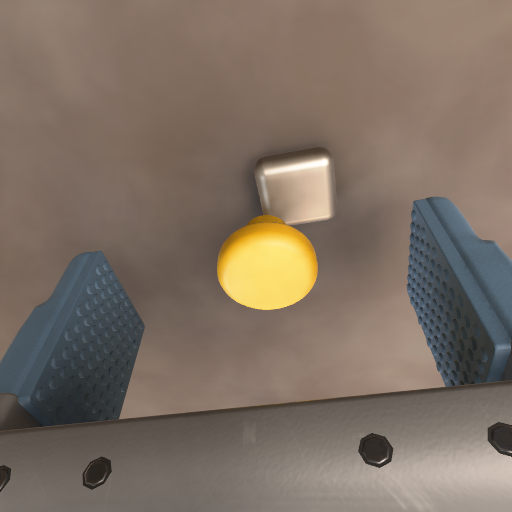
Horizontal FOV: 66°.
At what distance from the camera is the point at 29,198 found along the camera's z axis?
0.145m

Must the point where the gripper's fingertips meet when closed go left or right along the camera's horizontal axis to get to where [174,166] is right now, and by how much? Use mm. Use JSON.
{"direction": "left", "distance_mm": 30}

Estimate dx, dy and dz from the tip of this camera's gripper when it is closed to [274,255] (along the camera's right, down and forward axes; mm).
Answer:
(4, -5, -14)

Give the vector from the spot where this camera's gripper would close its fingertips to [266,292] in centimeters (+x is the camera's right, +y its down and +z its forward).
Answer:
(0.2, 0.7, -0.5)

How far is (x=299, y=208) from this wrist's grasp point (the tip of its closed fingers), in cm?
2.5

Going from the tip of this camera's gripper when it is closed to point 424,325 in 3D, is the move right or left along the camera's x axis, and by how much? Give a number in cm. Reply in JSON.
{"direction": "right", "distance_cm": 4.9}

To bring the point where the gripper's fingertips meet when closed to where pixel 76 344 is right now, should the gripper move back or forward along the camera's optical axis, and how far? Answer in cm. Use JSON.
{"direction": "back", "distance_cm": 2.7}

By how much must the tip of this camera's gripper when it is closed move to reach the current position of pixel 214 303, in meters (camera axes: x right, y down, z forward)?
(-0.020, 0.016, 0.048)

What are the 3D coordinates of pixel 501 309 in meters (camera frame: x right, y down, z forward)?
(0.048, 0.011, 0.078)

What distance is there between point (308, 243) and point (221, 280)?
2.9 cm

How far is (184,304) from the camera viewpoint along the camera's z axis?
0.180 meters

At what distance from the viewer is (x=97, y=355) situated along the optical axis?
11.4 centimetres

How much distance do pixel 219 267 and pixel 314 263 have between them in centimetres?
2.9

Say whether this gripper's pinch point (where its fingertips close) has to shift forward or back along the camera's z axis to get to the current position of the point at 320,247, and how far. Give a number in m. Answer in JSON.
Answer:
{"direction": "forward", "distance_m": 0.027}

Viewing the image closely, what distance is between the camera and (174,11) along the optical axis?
0.351 feet

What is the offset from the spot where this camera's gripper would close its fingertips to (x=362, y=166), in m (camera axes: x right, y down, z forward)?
(0.035, -0.036, 0.004)

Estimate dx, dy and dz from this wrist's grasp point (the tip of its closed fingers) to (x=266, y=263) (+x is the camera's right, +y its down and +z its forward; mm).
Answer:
(2, -3, -12)

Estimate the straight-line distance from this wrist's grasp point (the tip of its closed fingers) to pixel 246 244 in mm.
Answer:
18

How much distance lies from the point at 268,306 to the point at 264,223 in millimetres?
29

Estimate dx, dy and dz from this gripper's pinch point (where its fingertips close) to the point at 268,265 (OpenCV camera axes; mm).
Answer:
(2, -2, -12)
